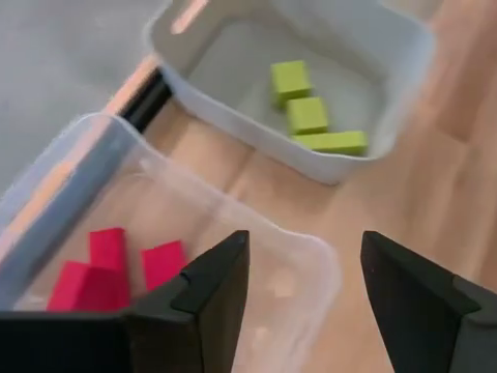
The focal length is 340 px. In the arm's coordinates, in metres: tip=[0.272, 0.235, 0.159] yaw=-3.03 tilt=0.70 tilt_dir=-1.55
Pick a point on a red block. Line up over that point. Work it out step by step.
Red block: pixel (165, 258)
Going straight down, the gripper lands at: (279, 286)
Error right in the picture ≈ -0.087 m
Error up in the picture ≈ 0.019 m
Picture right, in the arm's axes = (cos(yaw), sin(yaw)) = (cos(-3.03), sin(-3.03)) = (-0.994, -0.111)
Picture up, in the arm's axes = (-sin(yaw), cos(yaw)) = (0.111, -0.994)
Move = error right · picture right + error up · picture up = -0.087 · (-0.994, -0.111) + 0.019 · (0.111, -0.994) = (0.089, -0.009) m
Goal = tip + move = (0.272, 0.235) + (0.089, -0.009) = (0.361, 0.226) m
Distance to move = √(0.089² + (-0.009)²) = 0.089 m
Lined up before moving (within 0.02 m)? 0.089 ≥ 0.02, so no
